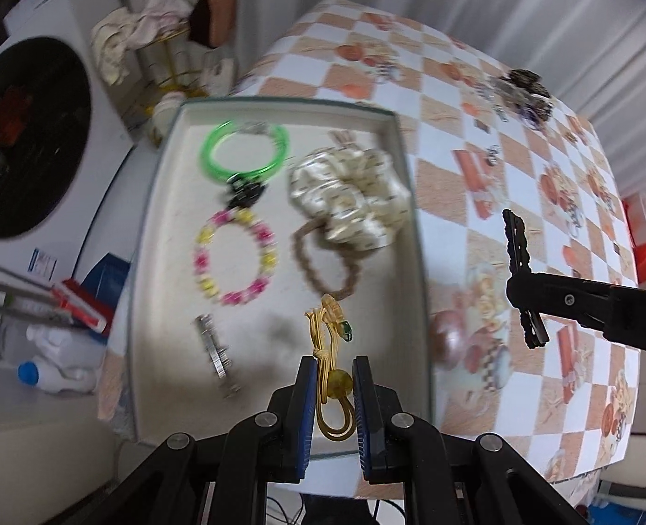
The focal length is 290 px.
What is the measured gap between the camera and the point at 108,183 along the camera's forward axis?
770 mm

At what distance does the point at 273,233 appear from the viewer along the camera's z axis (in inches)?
8.90

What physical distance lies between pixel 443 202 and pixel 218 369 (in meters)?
0.256

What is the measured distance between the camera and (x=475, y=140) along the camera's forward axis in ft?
1.036

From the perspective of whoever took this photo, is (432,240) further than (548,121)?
No

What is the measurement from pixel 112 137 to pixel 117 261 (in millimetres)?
421

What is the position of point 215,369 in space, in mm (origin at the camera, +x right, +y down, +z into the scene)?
(-79, 76, 188)

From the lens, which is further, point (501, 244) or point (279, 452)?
point (501, 244)

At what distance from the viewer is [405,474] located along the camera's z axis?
0.060m

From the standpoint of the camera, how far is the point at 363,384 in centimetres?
9.6

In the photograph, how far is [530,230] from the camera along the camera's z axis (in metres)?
0.283

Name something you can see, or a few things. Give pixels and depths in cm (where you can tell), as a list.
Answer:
- cream scrunchie [350,199]: 20.9 cm
- silver clip [214,348]: 19.3 cm
- brown bead bracelet [328,264]
- yellow cord hair tie [331,346]
- white tray [164,234]: 21.5 cm
- green bangle [244,152]

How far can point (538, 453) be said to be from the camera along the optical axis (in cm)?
19.5

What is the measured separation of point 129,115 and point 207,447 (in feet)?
4.508

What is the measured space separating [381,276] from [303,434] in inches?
6.75

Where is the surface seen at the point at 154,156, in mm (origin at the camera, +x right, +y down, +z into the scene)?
(-620, -406, 880)

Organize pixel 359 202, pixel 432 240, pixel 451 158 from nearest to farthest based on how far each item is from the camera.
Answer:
1. pixel 359 202
2. pixel 432 240
3. pixel 451 158

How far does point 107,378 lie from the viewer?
0.586ft
